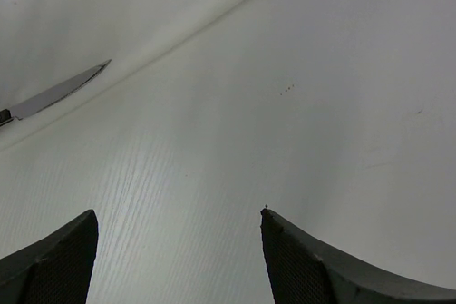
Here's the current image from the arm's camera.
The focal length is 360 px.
**Question:** Quick check: fingertips to the knife at column 53, row 96, along the approach axis, how far? In mm, please. Reply in plain English.
**Answer:** 209 mm or so.

**Question:** From the jaws, how far left or right is the knife at column 53, row 96? In mm, please. Reply in plain English.
**Answer:** Maybe 129 mm to the left.

